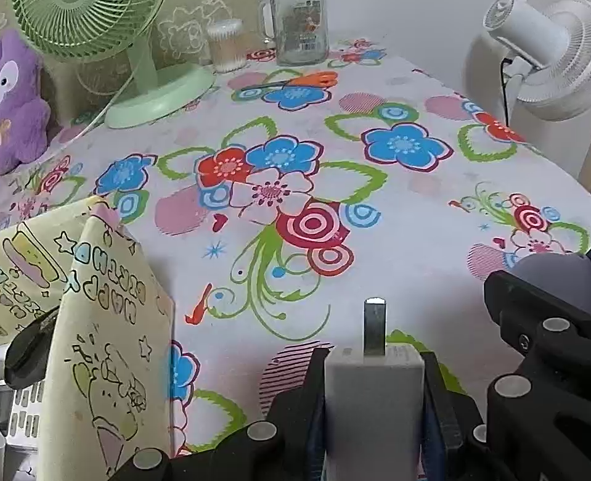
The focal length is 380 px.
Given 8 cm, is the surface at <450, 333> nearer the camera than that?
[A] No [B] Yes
[A]
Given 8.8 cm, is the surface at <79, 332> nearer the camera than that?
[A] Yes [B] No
[B]
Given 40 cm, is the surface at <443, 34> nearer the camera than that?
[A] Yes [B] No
[B]
